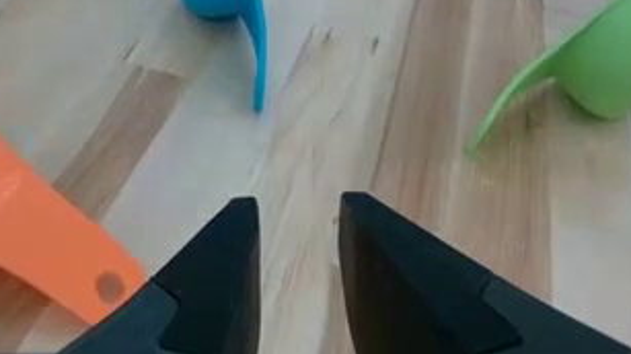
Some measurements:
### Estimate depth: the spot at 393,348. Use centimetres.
about 8.3cm

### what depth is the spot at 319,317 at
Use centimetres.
about 25.0cm

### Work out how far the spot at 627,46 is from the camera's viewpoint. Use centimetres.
about 31.8cm

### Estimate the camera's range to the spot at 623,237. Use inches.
about 11.9in

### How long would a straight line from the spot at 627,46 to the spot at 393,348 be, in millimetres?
about 282mm

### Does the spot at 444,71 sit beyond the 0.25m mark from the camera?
yep

